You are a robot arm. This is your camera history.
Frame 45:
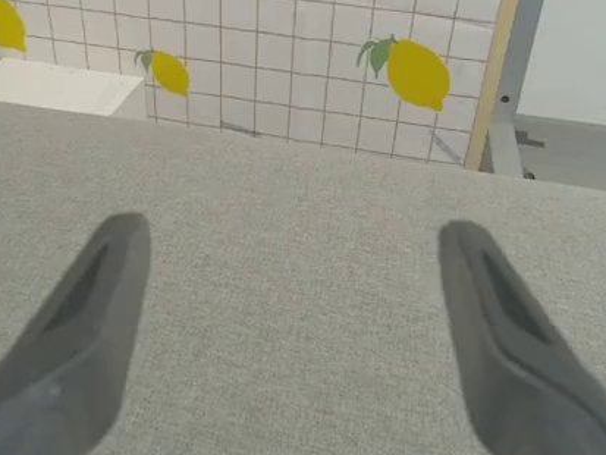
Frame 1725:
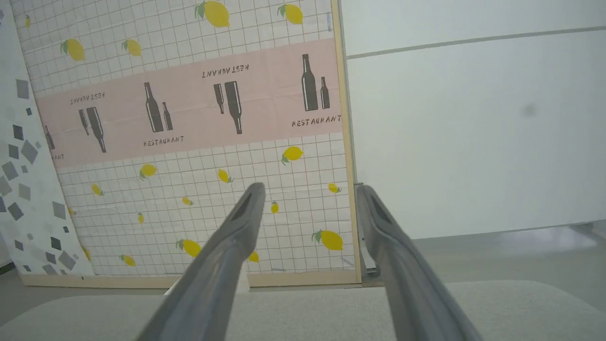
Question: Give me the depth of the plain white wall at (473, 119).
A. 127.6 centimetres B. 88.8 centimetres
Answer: B.

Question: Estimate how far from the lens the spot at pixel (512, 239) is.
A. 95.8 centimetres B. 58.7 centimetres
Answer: A.

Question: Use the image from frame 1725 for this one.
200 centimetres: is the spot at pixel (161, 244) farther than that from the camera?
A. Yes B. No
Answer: B.

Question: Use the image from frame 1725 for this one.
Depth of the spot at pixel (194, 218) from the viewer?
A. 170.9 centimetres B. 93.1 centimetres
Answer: B.

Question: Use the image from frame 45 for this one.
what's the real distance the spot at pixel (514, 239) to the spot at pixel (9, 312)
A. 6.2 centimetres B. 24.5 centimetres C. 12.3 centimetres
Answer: B.

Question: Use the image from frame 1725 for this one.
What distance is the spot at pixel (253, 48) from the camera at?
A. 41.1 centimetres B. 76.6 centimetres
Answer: B.

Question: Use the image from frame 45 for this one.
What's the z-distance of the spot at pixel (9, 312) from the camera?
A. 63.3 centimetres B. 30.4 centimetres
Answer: B.

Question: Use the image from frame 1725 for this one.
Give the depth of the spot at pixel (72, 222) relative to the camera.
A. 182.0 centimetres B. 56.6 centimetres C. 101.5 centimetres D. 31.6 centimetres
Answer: C.

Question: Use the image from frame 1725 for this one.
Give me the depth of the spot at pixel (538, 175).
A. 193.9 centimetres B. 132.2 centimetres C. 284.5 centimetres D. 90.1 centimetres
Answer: D.

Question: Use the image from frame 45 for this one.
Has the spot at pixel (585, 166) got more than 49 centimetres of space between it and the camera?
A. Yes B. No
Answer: A.

